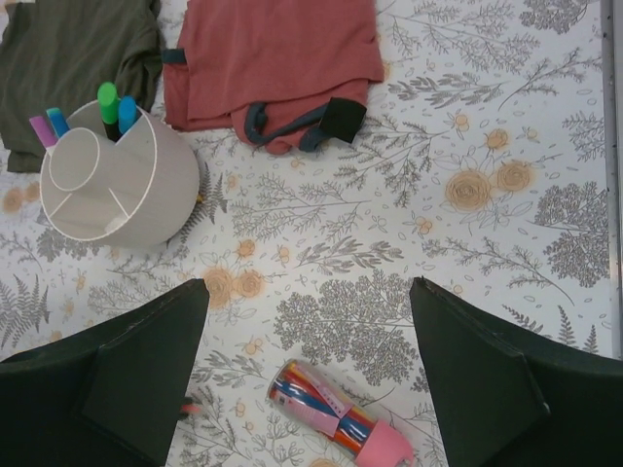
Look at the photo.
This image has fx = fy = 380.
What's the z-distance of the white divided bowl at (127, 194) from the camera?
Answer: 38.3 centimeters
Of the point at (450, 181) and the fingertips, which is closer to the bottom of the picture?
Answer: The fingertips
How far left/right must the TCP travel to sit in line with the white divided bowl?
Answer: Left: 18.6 centimeters
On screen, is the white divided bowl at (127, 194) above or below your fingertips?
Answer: Above
